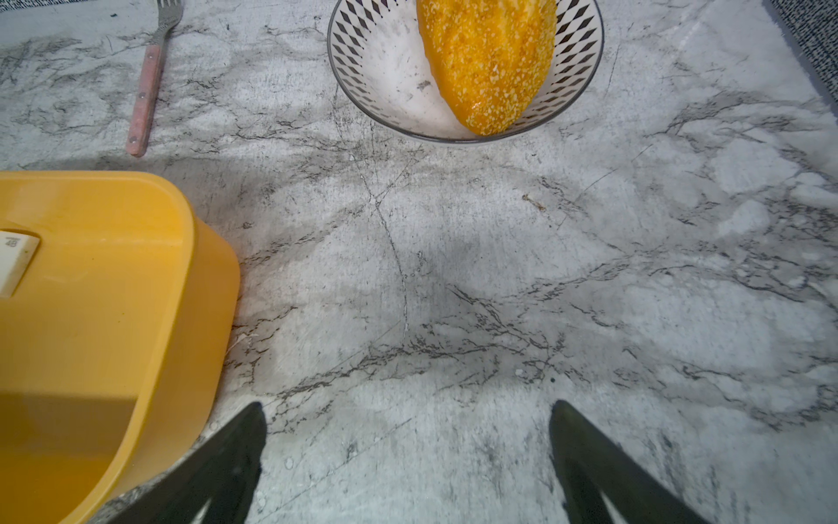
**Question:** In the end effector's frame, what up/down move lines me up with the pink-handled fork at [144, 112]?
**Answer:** up 7.7 cm

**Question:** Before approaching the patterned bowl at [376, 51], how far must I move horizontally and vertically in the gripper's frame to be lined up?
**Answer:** left 3.1 cm, then up 12.2 cm

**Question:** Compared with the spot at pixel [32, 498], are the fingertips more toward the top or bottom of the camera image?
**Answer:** top

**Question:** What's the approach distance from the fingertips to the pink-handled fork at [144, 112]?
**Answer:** 22.8 cm

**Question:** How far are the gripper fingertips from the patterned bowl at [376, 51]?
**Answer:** 28.0 cm

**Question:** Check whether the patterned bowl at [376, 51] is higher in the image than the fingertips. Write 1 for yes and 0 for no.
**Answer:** 1

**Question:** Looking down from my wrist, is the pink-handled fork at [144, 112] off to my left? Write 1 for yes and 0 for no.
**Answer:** 1

